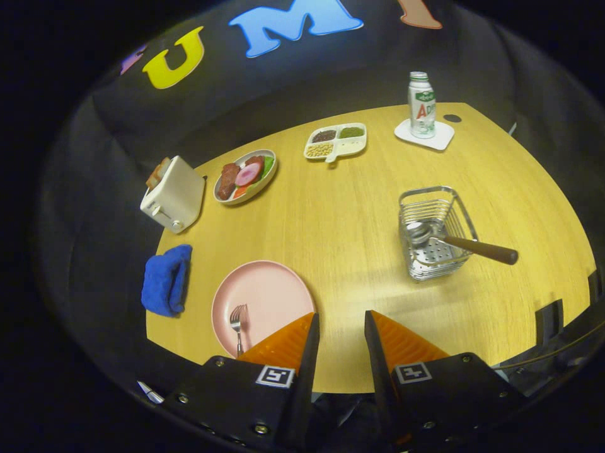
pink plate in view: yep
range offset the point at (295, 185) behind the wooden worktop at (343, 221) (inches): 4.2
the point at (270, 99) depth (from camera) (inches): 19.8
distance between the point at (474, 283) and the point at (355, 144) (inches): 16.7
